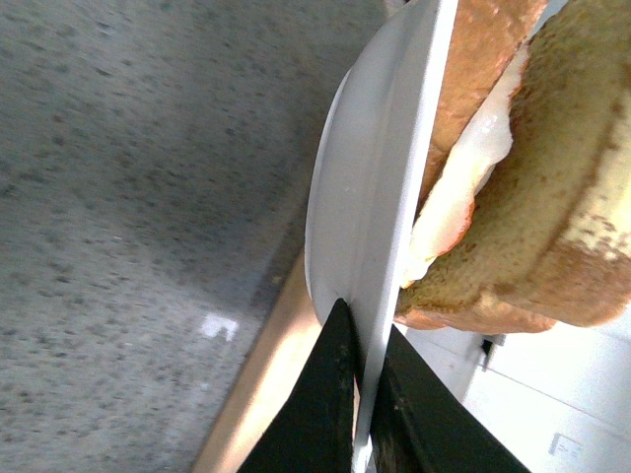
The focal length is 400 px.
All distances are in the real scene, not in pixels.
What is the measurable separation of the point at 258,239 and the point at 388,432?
0.412 feet

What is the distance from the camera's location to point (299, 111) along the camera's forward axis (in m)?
0.182

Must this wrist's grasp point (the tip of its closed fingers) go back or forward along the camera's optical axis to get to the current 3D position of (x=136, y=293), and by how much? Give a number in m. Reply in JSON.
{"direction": "forward", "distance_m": 0.036}

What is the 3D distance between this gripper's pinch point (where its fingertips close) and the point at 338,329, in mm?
17

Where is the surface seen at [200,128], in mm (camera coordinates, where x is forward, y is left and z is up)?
(139, 40, 40)

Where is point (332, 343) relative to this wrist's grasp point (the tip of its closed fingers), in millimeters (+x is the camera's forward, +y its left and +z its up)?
(-21, 5, 1)

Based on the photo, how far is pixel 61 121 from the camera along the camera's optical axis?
0.102 metres

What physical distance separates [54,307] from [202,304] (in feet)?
0.192

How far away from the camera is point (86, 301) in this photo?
0.406 feet

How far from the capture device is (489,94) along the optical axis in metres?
0.097

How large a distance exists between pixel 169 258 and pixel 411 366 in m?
0.101

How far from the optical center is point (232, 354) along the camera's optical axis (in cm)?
19.4

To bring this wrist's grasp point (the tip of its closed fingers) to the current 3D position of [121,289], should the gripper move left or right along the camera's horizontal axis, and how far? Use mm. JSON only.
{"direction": "left", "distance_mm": 74}

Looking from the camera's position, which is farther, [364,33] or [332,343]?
[364,33]

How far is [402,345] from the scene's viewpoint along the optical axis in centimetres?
8.1

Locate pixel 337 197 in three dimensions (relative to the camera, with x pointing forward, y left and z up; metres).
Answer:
(0.104, -0.006, 0.012)

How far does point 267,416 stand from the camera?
0.718ft

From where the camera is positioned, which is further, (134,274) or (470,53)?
(134,274)

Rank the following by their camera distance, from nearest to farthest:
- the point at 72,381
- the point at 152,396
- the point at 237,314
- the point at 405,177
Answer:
the point at 405,177
the point at 72,381
the point at 152,396
the point at 237,314

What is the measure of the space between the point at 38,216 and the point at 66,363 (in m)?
0.051

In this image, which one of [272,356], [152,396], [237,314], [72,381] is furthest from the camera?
[272,356]

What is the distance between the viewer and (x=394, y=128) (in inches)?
2.99

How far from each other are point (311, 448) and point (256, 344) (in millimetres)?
156

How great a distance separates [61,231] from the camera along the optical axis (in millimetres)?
110

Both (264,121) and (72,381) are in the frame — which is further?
(264,121)

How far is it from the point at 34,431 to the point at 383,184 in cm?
13.2

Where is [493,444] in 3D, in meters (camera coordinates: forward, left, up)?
(0.060, -0.027, -0.031)
